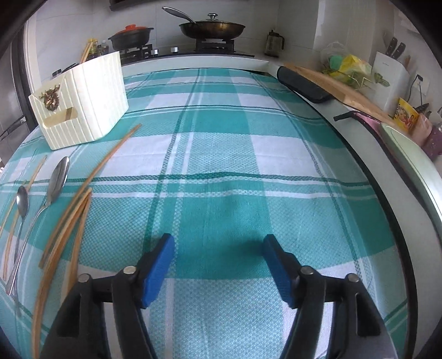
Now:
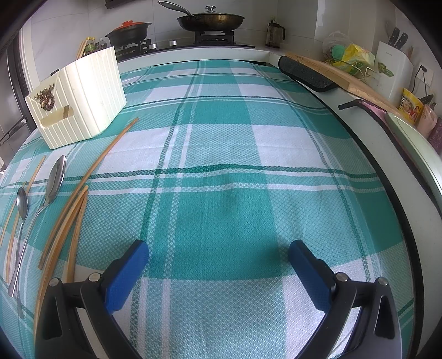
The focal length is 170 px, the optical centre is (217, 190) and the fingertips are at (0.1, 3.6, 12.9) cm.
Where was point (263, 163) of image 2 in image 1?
[261, 171]
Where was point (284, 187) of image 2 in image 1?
[280, 194]
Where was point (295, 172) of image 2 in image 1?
[291, 180]
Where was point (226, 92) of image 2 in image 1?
[226, 102]
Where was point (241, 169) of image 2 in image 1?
[241, 177]
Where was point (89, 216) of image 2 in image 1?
[93, 217]
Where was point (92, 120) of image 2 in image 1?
[95, 123]
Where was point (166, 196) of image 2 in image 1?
[170, 200]
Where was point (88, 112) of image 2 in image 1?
[92, 115]
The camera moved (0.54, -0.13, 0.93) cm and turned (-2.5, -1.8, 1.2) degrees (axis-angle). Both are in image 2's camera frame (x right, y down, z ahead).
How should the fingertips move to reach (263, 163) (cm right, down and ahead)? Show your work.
Match in image 1: (261, 171)
Lens distortion: small
Corrected for the turn = (261, 171) rotated by (2.5, 1.8, -1.2) degrees = (267, 162)
Shift in x = 267 - 263 = 4 px, too small to triangulate
Depth by eye ≈ 15.9 cm
Right of the camera ≈ 4.4 cm
Down from the camera ≈ -2.7 cm
Offset = (right, down, depth) - fingertips = (4.4, -2.7, 15.9) - (0.1, 3.6, 12.9) = (4.3, -6.3, 3.0) cm
Would closing now pinch that exact spot? no
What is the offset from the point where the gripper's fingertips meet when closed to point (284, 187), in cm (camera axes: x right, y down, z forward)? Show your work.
Match in image 1: (280, 194)
Lens distortion: small
Corrected for the turn = (280, 194) rotated by (2.5, 1.8, -1.2) degrees = (286, 185)
Shift in x = 286 - 284 = 2 px, too small to triangulate
Depth by eye ≈ 14.1 cm
Right of the camera ≈ 5.8 cm
Down from the camera ≈ -0.3 cm
Offset = (right, down, depth) - fingertips = (5.8, -0.3, 14.1) - (0.1, 3.6, 12.9) = (5.7, -3.9, 1.2) cm
Would closing now pinch that exact spot? no
